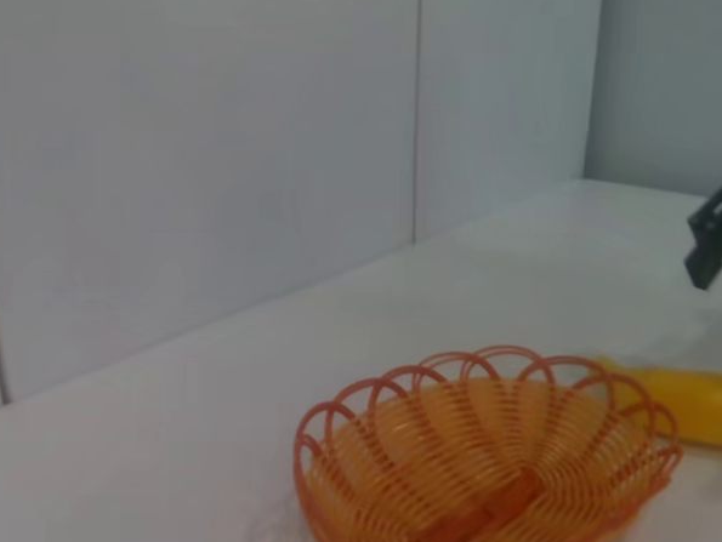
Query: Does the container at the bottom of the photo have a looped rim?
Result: Yes, its rim is made of a row of loops.
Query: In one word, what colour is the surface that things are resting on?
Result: White
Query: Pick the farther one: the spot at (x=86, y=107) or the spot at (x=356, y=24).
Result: The spot at (x=356, y=24).
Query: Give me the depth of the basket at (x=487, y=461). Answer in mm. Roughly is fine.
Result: Approximately 345 millimetres.
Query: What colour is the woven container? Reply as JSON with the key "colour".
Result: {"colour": "orange"}
